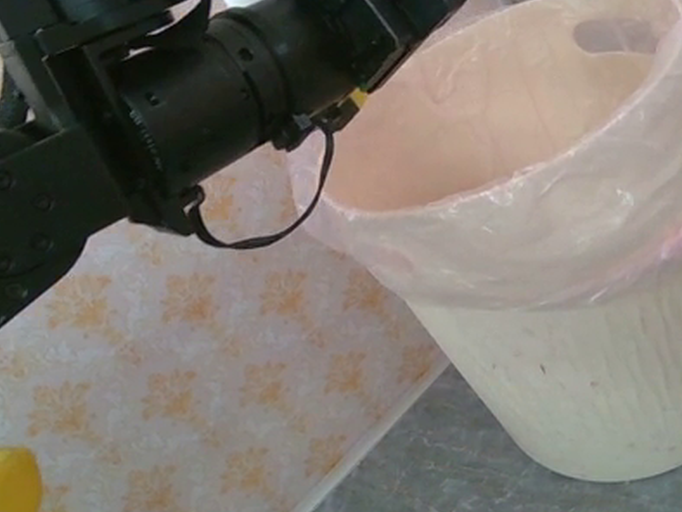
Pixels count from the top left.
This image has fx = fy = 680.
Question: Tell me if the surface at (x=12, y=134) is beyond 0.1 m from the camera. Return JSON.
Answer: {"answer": true}

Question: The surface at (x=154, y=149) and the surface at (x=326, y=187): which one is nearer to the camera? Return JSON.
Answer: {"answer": "surface at (x=154, y=149)"}

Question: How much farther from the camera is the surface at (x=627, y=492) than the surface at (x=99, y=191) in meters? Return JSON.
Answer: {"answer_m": 0.262}

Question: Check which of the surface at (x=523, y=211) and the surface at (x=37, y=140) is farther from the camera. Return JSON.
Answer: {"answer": "surface at (x=523, y=211)"}

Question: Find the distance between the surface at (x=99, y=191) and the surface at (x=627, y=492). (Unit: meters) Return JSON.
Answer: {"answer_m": 0.446}

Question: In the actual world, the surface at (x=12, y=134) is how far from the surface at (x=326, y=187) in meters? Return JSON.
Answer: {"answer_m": 0.243}

